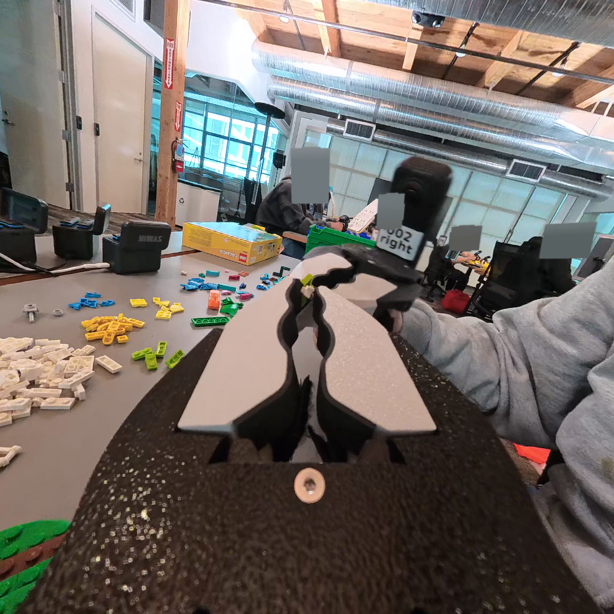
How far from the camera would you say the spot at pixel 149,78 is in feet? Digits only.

13.4

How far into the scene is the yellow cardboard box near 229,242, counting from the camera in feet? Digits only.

2.1

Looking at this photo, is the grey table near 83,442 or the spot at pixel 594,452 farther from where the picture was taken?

spot at pixel 594,452

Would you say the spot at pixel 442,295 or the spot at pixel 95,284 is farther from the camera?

spot at pixel 442,295

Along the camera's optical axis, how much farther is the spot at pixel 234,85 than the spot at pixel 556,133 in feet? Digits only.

2.7

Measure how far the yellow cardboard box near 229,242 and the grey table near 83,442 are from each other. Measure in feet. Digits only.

1.8

